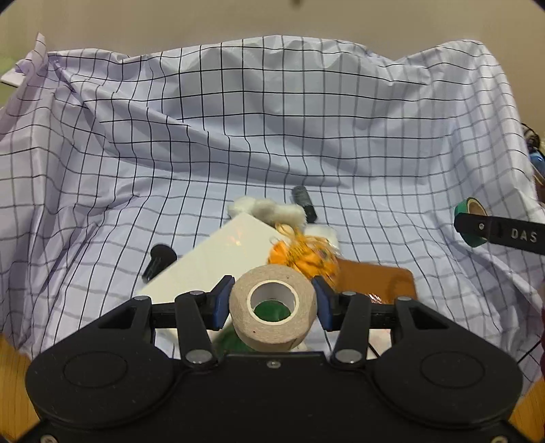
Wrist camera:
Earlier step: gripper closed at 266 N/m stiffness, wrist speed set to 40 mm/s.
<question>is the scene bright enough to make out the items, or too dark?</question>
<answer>It's bright enough, with the items on the cloth clearly lit.</answer>
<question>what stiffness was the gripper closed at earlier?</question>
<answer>The gripper was closed at 266 N/m stiffness.</answer>
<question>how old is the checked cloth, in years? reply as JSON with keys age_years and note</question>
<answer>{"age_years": null, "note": "can't tell the cloth's age from a photo"}</answer>
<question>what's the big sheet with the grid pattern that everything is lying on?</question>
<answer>a checked cloth</answer>
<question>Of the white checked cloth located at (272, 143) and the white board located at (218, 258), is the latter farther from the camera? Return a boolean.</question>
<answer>False</answer>
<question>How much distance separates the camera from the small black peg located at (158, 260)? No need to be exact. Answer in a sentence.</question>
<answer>The camera is 28 cm from the small black peg located at (158, 260).</answer>
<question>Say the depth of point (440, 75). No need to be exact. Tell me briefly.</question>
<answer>34 cm from the camera.</answer>
